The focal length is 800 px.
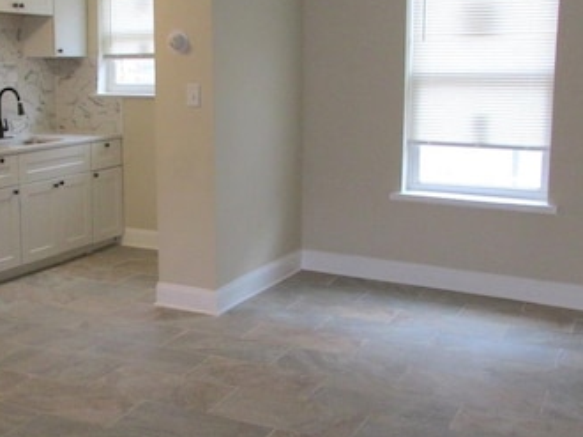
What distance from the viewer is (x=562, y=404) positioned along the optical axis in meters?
3.67

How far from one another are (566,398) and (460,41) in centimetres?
237

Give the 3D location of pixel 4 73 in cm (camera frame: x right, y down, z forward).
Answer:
(-224, -113, 600)

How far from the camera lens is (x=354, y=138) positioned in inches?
217

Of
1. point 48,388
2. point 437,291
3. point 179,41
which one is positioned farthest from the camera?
point 437,291

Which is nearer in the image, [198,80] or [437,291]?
[198,80]

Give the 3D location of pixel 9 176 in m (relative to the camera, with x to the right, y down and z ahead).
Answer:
(-1.90, -0.29, 5.19)

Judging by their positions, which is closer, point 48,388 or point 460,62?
point 48,388

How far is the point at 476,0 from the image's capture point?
16.6 ft

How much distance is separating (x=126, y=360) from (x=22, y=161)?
1991mm

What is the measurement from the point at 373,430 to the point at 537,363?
1197mm

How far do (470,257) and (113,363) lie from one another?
2493mm

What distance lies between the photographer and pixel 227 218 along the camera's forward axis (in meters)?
4.78

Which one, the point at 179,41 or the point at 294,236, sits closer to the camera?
the point at 179,41

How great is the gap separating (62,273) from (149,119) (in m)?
1.44

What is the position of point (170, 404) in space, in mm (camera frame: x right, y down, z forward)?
(-536, 819, 3495)

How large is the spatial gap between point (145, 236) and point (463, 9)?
9.73 ft

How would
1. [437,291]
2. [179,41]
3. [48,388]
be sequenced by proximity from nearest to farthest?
[48,388] → [179,41] → [437,291]

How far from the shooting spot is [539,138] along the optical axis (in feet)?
16.5

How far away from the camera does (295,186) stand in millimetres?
5630

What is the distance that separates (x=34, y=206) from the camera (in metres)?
5.42

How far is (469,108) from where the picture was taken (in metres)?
5.18

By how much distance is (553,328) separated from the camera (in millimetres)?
4677
